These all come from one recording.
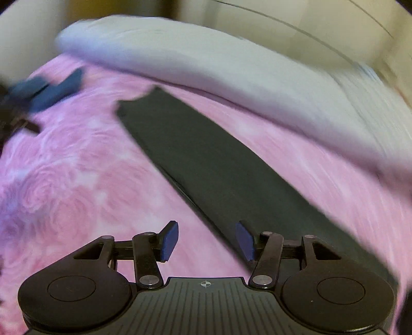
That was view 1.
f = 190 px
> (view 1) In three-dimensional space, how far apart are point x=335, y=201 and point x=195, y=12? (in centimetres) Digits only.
190.3
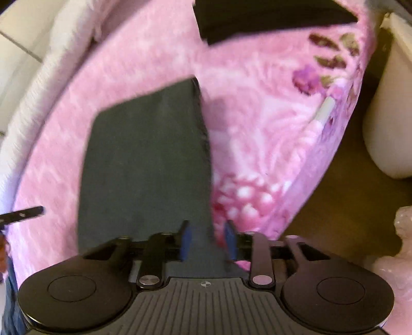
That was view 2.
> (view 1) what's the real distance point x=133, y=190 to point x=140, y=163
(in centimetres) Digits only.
6.2
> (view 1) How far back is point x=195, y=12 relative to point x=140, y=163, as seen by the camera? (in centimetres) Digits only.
97.9
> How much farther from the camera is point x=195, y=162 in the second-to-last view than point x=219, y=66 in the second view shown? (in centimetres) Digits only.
8.3
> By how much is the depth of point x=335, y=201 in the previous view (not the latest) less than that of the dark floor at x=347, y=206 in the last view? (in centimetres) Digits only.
20.6
